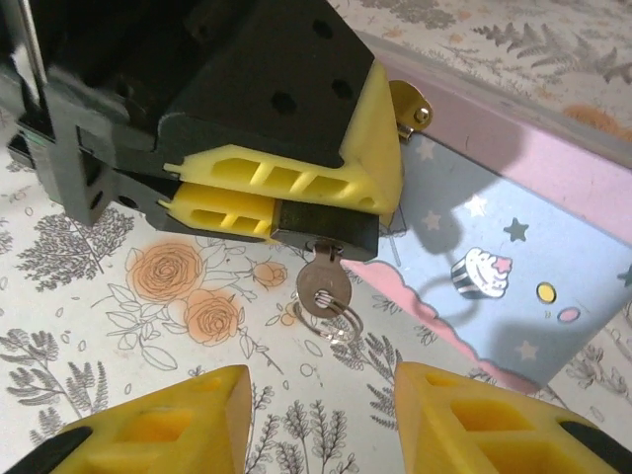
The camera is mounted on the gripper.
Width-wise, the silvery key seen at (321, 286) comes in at 1.4 cm.
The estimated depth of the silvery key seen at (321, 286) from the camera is 10.6 cm.
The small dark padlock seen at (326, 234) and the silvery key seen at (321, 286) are 1.4 cm apart.
